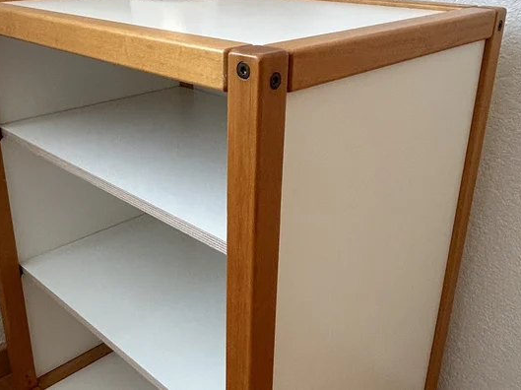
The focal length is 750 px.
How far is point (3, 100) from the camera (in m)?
1.053
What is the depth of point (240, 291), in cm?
67.3
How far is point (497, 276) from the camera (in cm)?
95.8
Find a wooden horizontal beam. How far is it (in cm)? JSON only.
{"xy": [106, 39], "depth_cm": 74.0}
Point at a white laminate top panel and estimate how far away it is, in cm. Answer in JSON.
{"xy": [228, 14], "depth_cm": 86.2}
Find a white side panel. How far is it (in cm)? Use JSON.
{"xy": [56, 79], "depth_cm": 110.8}
